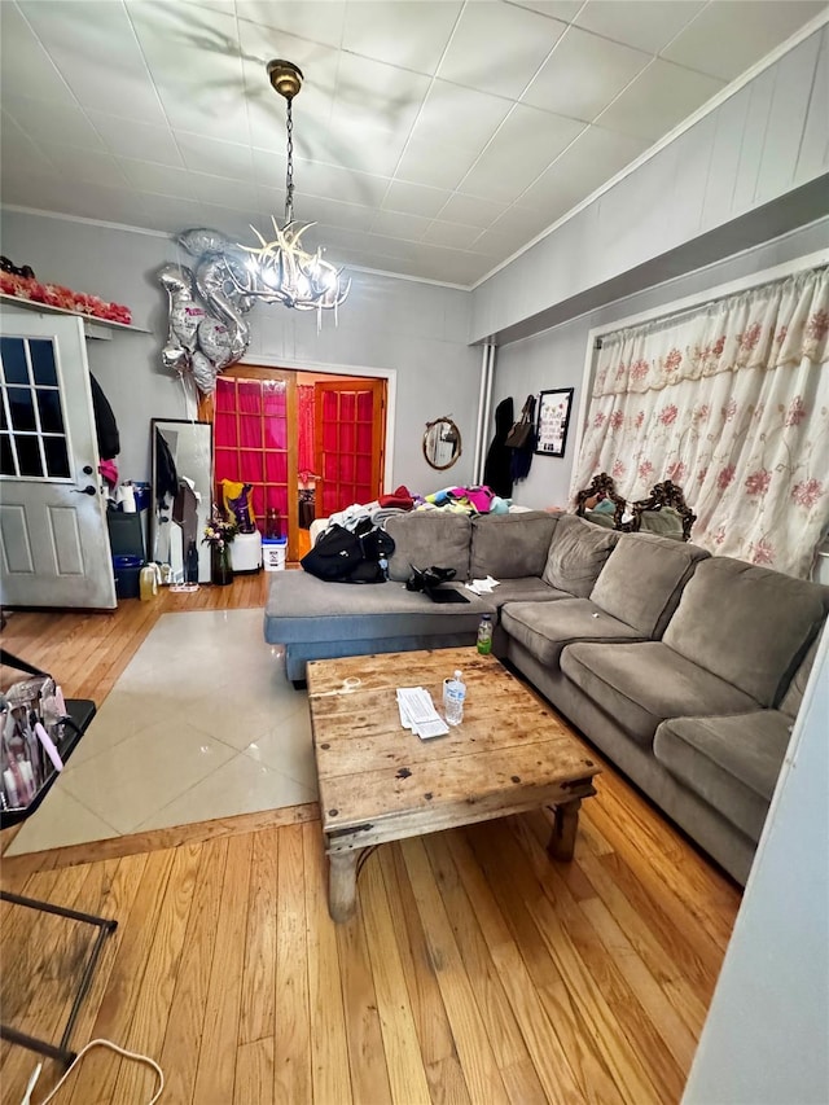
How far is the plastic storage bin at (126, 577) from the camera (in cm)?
363.3
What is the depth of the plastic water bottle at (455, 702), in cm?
166.2
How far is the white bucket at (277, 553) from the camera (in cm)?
450.4
